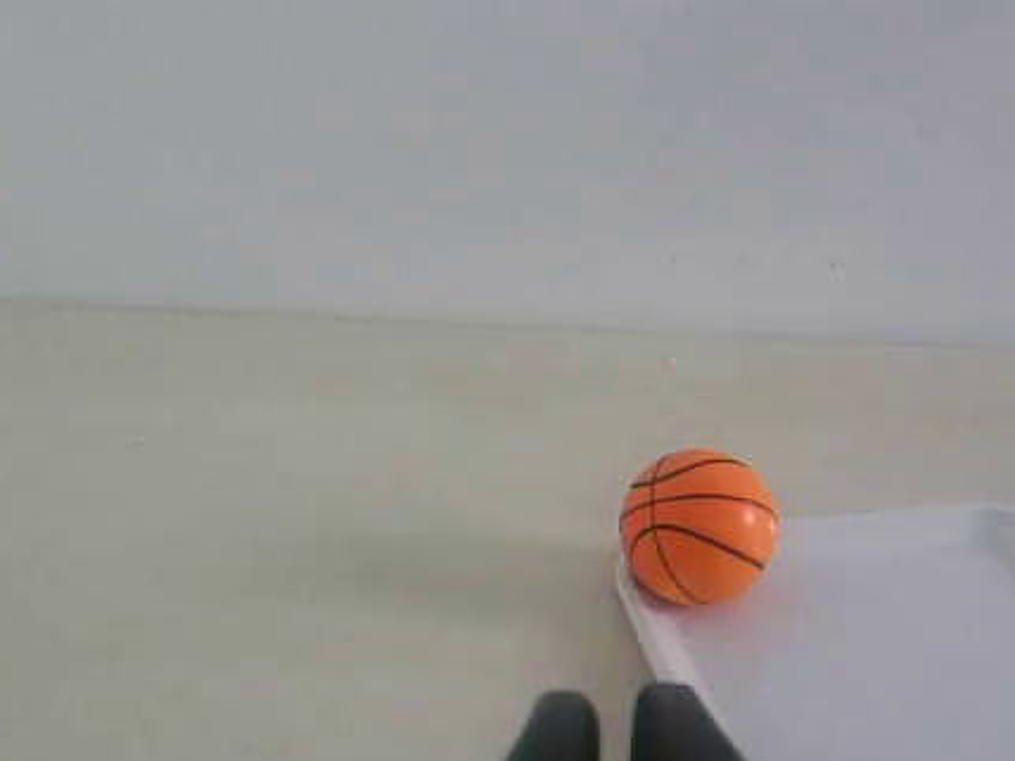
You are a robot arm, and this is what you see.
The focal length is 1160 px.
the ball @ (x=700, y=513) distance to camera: 0.418 m
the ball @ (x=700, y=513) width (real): 0.058 m
